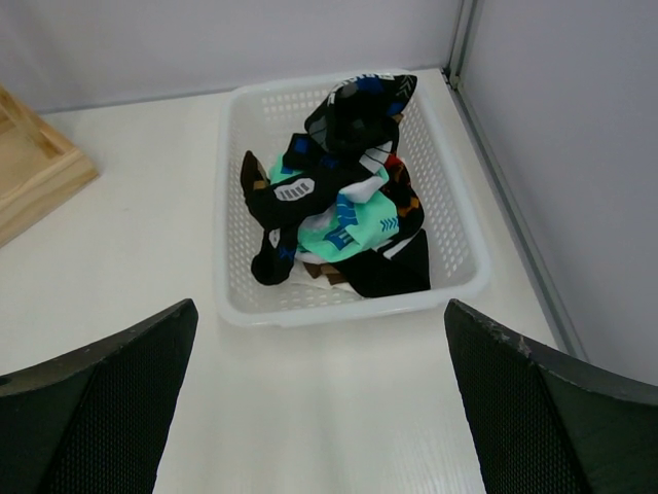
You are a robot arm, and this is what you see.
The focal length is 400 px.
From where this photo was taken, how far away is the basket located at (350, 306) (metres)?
0.368 m
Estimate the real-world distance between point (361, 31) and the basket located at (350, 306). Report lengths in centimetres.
52.4 cm
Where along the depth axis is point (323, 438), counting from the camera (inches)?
15.8 in
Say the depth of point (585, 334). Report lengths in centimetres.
45.4 cm
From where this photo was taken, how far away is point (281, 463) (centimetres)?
39.2 cm
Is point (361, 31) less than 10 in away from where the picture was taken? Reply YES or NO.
NO
